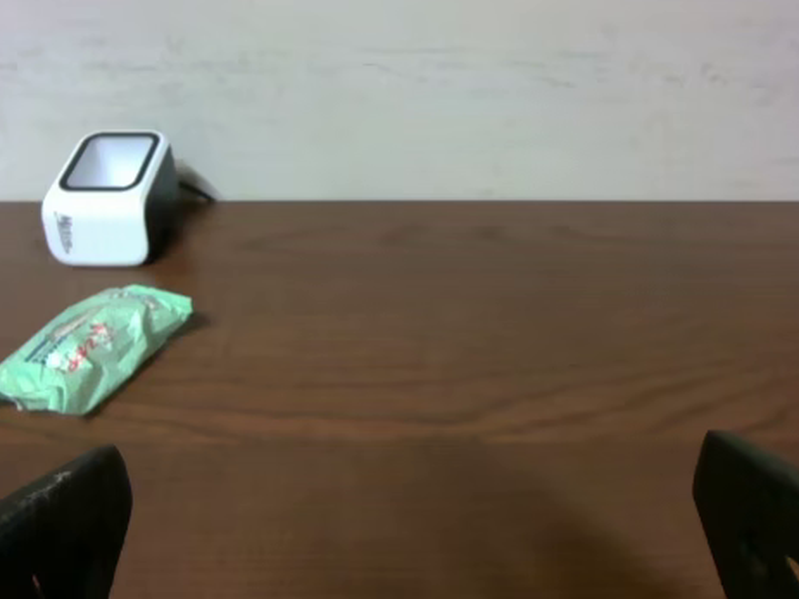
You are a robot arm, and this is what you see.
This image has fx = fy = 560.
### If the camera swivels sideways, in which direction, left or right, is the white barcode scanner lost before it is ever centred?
right

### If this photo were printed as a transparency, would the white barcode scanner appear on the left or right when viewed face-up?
left

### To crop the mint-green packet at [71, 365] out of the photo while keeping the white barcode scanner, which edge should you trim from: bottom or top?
bottom

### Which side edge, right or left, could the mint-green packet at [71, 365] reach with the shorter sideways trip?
left

